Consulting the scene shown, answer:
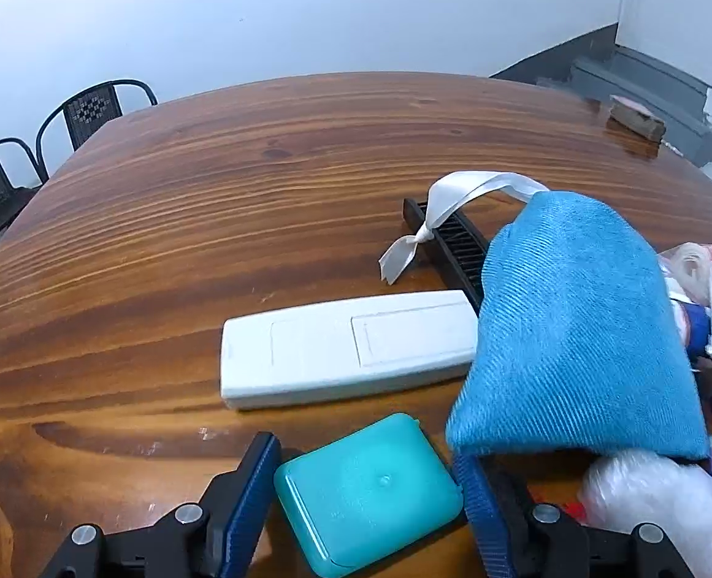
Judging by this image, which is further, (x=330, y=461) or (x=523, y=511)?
(x=330, y=461)

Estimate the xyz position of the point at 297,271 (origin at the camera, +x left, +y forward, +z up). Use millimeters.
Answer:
(29, 186, 9)

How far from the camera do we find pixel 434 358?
12.9 centimetres

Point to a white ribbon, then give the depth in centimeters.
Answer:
[453,205], 16.7 centimeters

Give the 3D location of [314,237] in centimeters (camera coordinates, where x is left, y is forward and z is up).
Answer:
(2.3, 20.7, 2.9)

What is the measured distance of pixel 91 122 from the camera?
48.73 inches

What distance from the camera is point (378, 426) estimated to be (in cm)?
10.9

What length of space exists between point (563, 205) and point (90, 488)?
206 mm

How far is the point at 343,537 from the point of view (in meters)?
0.08

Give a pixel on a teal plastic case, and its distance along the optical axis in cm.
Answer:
(368, 496), 9.1 cm

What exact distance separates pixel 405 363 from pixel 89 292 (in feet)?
0.61

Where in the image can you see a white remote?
(349,349)

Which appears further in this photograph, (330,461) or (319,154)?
(319,154)

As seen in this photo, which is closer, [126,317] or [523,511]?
[523,511]

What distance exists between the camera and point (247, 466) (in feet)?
0.30

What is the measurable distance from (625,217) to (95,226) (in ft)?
1.35

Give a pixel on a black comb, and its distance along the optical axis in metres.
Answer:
[447, 241], 0.180 metres

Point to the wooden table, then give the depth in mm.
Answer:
(137, 254), 206 mm

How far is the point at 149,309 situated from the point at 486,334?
158 millimetres

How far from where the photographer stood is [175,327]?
161mm

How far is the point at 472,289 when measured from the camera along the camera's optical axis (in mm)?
155

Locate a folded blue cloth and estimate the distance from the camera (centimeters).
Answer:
(576,333), 8.7 centimeters

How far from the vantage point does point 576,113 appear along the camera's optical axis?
1.533 feet
